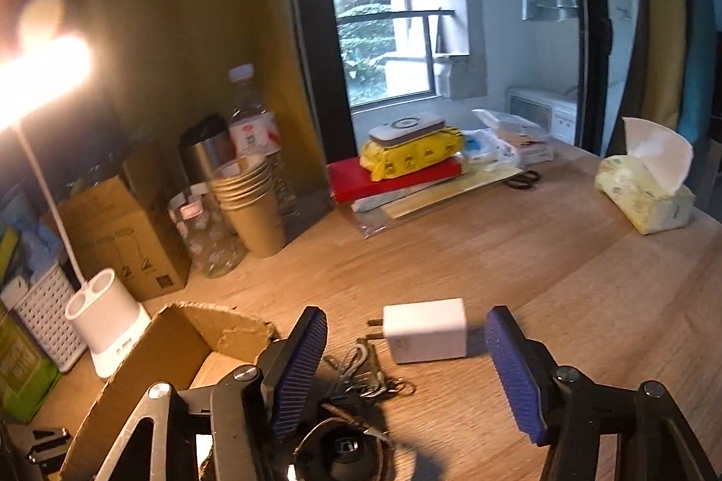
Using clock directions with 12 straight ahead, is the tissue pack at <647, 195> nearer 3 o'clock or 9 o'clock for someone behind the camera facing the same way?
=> 3 o'clock.
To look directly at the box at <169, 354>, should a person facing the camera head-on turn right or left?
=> Right.
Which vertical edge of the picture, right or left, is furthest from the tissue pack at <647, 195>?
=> Left.
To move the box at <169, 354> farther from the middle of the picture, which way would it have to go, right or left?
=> Left.
